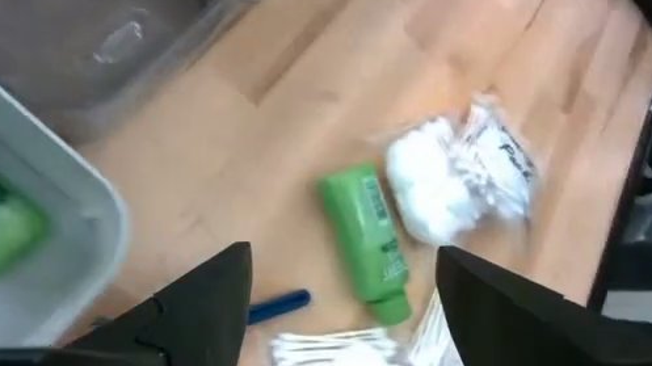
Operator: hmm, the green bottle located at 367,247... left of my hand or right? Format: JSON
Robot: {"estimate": "right"}
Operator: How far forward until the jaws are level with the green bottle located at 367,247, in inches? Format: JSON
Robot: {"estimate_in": 5}
